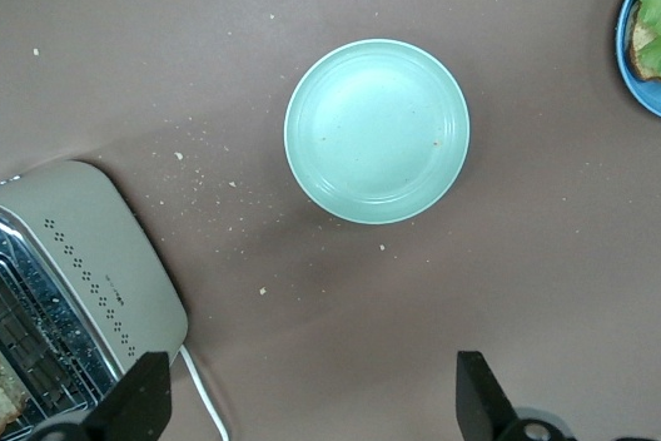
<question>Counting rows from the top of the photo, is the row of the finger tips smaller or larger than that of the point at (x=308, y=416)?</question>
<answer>smaller</answer>
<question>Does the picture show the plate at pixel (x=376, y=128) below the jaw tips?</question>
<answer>no</answer>
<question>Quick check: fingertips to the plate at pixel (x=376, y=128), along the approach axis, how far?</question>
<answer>37.7 cm</answer>
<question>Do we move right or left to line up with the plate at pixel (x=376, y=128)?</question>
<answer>right</answer>
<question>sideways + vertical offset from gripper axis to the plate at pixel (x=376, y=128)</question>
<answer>right 4.3 cm; up 8.4 cm</answer>
